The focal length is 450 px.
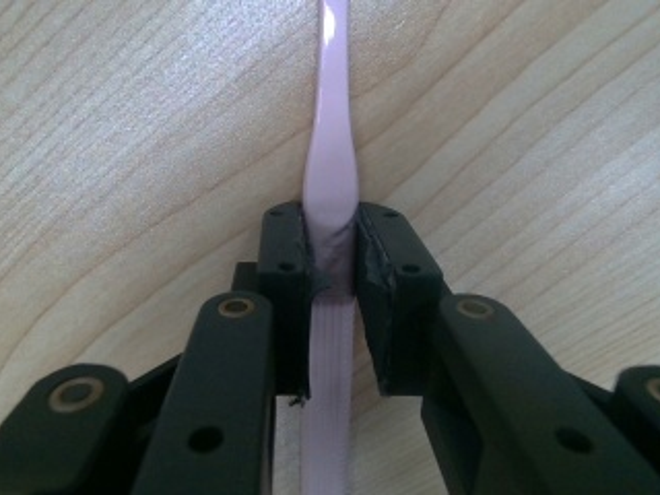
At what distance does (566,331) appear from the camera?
12.2 cm

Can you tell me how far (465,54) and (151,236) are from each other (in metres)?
0.082

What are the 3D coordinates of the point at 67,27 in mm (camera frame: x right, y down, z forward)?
(-56, -47, 91)

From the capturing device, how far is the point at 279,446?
114 mm

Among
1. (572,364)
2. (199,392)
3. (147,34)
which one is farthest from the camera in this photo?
(572,364)

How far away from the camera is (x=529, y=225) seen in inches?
4.40

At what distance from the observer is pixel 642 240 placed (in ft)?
0.378

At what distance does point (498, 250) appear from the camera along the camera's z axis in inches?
4.45

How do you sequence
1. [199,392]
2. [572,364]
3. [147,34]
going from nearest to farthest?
1. [199,392]
2. [147,34]
3. [572,364]

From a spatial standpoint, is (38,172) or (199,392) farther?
(38,172)

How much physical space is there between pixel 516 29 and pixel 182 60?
0.072 metres

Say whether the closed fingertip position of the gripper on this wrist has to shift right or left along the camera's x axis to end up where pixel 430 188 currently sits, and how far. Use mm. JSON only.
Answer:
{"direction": "right", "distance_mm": 21}

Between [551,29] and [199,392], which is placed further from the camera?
[551,29]

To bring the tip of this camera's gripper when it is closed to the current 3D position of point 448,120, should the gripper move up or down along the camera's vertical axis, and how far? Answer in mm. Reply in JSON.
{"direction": "up", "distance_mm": 31}

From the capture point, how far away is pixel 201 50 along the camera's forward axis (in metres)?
0.094

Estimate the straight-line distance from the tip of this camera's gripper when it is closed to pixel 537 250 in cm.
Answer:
4.9

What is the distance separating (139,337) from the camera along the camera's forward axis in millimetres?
113

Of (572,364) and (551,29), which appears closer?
(551,29)

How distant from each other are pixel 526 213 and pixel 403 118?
38 mm

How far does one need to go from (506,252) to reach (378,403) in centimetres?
5.2

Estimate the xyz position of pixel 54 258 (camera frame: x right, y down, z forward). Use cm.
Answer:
(-6.8, 0.3, 10.5)

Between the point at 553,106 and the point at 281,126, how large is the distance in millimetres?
61

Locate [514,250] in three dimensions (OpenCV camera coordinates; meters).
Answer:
(0.045, 0.001, 0.113)

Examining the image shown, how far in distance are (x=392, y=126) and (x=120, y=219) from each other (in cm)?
6.7

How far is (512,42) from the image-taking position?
9.9cm

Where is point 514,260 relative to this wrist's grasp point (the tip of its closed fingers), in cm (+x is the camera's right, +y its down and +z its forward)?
(4.3, 0.1, 0.2)

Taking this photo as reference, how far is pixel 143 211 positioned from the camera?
10.3 cm
